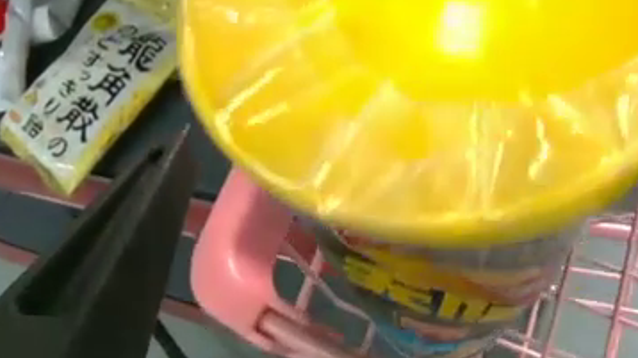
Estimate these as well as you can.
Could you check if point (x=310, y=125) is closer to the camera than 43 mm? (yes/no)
No
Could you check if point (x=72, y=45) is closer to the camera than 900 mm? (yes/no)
Yes
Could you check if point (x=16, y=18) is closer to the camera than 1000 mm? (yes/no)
Yes
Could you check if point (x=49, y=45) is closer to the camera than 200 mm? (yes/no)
No
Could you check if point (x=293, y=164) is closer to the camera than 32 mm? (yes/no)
No
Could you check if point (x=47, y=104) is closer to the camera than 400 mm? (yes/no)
No
